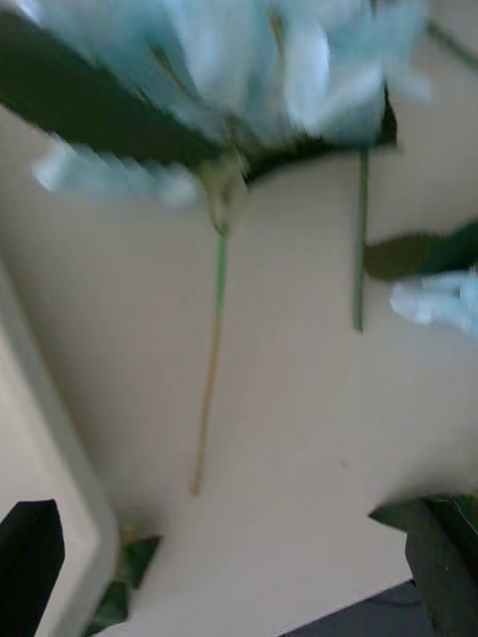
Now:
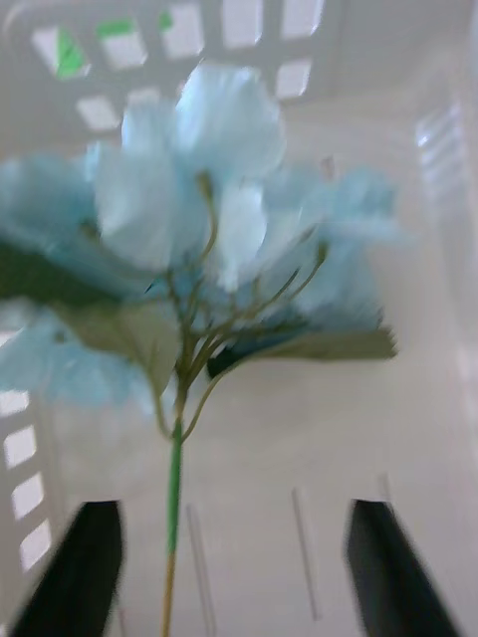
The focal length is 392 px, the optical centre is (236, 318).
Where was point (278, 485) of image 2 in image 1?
out of view
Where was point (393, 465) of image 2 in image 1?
out of view
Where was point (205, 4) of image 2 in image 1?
out of view
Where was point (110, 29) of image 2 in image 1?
out of view
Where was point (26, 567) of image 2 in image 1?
out of view
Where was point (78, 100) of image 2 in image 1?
out of view
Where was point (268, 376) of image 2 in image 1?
out of view
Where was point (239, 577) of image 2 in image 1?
out of view
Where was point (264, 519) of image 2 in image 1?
out of view
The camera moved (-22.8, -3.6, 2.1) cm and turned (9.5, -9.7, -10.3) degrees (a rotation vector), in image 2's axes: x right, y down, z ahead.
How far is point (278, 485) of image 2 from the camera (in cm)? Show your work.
Match in image 1: out of view, so can't triangulate
Depth by eye ≈ 21.8 cm
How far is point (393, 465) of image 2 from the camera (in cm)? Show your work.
Match in image 1: out of view, so can't triangulate
Depth by eye ≈ 21.7 cm
